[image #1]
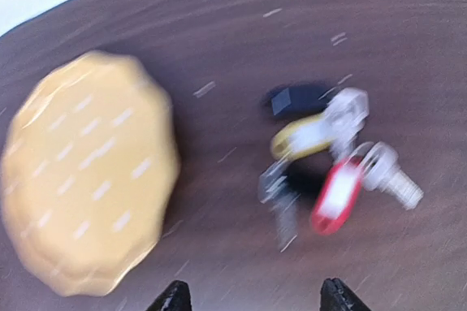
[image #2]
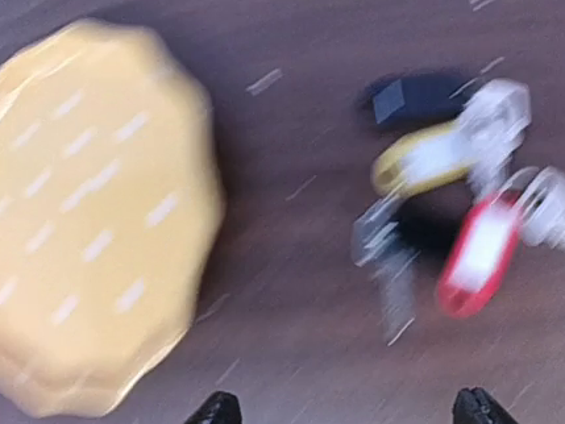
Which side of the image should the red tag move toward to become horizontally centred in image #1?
left
